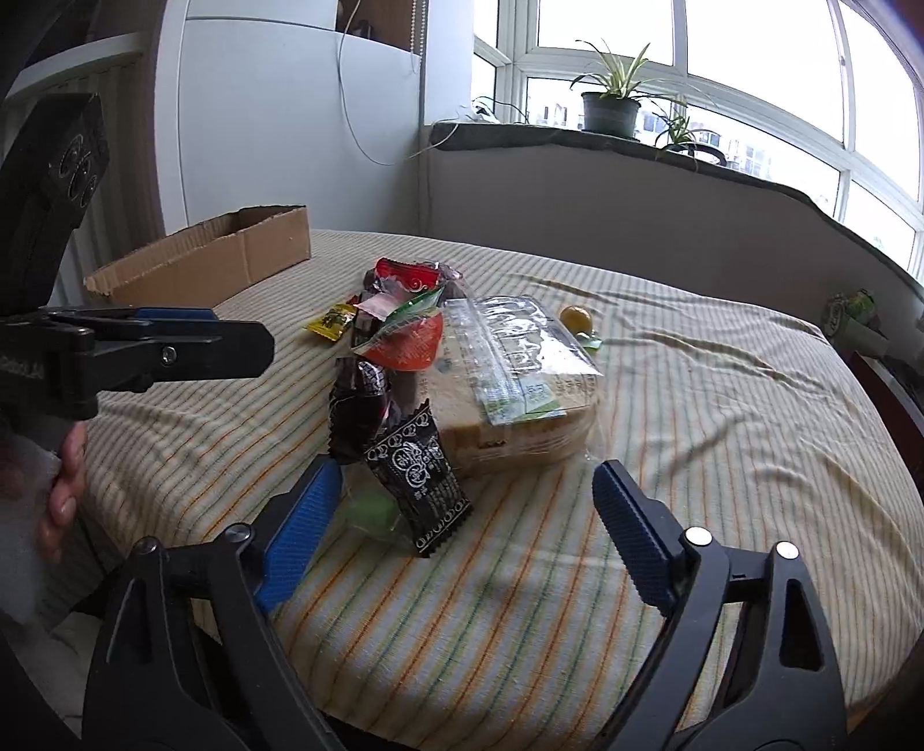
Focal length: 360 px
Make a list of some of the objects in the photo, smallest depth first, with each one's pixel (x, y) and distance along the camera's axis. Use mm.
- black candy wrapper: [409, 460], 105 mm
- black candy wrapper: [360, 396], 109 mm
- red snack packet: [413, 344], 131 mm
- packaged sliced bread: [506, 386], 135 mm
- red snack packet: [416, 278], 200 mm
- yellow candy packet: [332, 325], 228 mm
- small yellow fruit: [576, 319], 235 mm
- brown cardboard box: [205, 264], 241 mm
- potted green plant: [680, 137], 485 mm
- potted green plant: [613, 110], 593 mm

